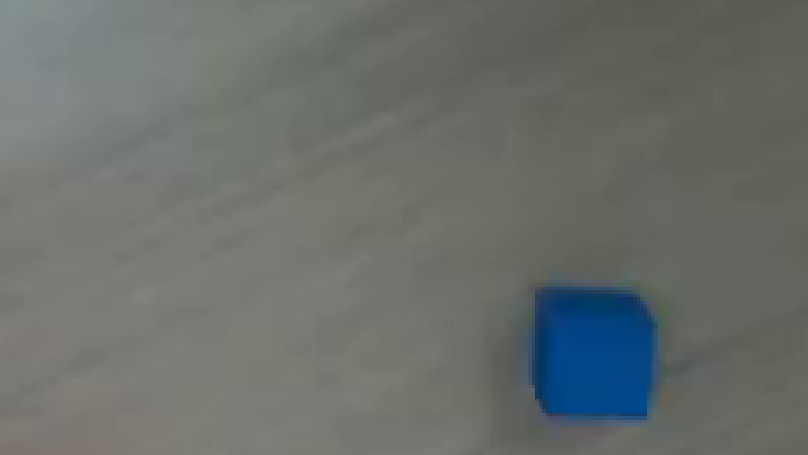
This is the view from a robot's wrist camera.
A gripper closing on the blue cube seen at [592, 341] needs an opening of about three centimetres.
